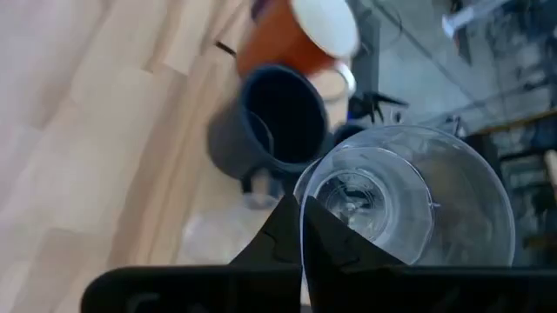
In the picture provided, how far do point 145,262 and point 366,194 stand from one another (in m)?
0.338

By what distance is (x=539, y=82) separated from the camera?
3.161 meters

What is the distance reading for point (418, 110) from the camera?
261.4 centimetres

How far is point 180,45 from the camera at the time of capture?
47.3cm

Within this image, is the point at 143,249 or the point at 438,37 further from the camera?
the point at 438,37

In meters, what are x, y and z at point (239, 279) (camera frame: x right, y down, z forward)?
(-0.005, 0.015, 0.035)

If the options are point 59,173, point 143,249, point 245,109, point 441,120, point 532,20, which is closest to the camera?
point 245,109

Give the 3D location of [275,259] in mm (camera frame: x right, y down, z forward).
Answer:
(-1, 22, 60)

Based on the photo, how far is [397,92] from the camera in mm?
2471

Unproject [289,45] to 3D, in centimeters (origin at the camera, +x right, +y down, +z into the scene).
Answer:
(1.0, -10.7, 26.9)

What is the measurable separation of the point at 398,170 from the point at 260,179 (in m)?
0.135

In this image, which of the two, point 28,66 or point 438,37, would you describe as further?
point 438,37

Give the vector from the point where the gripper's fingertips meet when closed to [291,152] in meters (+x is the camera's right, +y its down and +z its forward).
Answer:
(0.003, -0.024, 0.203)

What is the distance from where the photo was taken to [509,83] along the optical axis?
3613 mm

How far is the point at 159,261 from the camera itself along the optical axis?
39.0cm

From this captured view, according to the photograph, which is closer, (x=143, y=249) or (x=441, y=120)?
(x=143, y=249)

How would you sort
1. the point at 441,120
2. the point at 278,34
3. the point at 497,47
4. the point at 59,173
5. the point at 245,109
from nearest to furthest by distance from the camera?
the point at 245,109 → the point at 278,34 → the point at 59,173 → the point at 441,120 → the point at 497,47

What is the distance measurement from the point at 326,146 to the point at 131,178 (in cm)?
27.5

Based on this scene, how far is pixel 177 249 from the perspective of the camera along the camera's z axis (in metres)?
0.407

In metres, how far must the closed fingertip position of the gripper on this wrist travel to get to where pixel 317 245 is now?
0.032

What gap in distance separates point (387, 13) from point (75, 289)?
309.2 cm

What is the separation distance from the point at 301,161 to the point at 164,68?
0.985 ft

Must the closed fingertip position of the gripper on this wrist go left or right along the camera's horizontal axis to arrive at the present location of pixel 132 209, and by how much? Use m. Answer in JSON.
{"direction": "left", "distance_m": 0.208}

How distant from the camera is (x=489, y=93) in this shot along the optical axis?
3.497 metres

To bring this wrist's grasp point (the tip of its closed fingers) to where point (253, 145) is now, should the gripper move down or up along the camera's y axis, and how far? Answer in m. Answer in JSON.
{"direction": "up", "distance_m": 0.028}

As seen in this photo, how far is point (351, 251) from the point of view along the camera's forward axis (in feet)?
0.212

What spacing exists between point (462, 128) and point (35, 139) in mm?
3482
